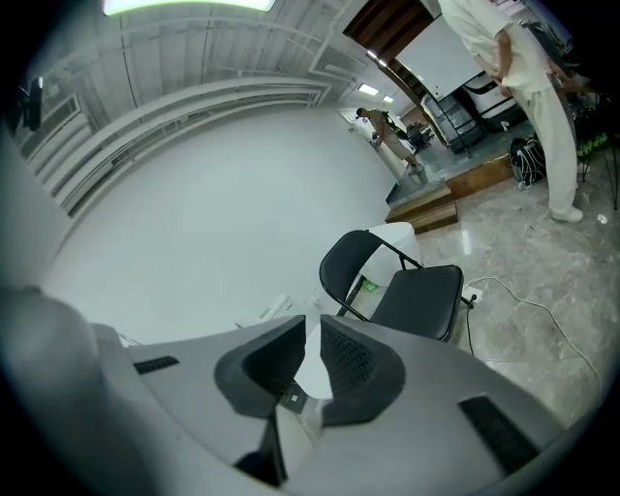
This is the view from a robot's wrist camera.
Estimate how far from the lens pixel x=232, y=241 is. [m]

1.12

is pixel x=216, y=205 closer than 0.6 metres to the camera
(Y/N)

N

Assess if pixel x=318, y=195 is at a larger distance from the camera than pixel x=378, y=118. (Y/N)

N

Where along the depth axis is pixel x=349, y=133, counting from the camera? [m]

2.41

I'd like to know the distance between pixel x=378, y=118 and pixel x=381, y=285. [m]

3.36

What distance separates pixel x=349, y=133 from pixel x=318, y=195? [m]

1.91

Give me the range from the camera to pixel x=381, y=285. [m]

1.35

